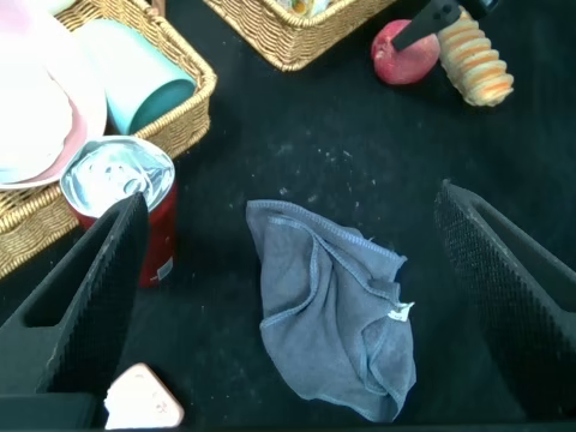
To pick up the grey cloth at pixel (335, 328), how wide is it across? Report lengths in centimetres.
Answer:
11.1
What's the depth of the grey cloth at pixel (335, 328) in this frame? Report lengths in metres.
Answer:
0.308
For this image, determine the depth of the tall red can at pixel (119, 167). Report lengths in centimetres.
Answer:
20.7
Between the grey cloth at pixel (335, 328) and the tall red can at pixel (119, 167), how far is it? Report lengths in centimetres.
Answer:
20.5
